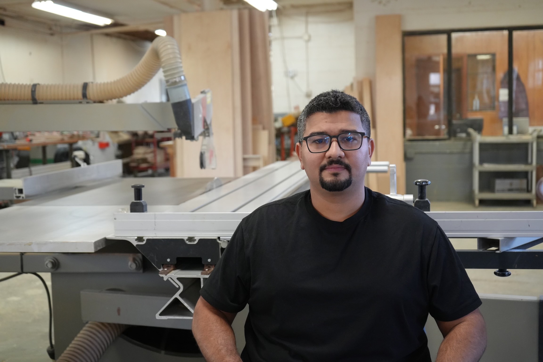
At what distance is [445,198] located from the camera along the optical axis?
669cm

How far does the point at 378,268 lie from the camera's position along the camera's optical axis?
3.84ft

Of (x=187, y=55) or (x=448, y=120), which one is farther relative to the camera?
(x=448, y=120)

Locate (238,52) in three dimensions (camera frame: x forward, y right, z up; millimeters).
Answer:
(4988, -335, 1287)

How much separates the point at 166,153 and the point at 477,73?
5.79 meters

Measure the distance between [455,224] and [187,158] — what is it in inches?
155

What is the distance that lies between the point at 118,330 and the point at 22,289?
2.33m

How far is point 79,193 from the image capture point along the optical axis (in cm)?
280

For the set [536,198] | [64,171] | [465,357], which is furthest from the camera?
[536,198]

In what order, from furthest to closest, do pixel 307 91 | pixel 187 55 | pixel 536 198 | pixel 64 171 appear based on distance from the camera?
pixel 307 91 → pixel 536 198 → pixel 187 55 → pixel 64 171

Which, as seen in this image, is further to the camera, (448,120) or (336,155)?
(448,120)

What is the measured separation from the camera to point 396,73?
20.2ft

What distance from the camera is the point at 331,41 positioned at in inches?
363

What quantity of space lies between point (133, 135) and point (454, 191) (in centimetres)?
572

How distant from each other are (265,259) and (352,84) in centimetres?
628

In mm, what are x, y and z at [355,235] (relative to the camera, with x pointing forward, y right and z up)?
(1211, 204, -133)

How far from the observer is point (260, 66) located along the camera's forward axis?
5316mm

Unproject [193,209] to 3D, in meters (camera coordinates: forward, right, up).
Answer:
(1.97, -0.31, -0.11)

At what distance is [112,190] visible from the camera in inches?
114

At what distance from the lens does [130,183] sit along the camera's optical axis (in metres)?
3.28

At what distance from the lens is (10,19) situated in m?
7.52

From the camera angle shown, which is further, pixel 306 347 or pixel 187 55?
pixel 187 55

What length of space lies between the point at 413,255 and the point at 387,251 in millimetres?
59
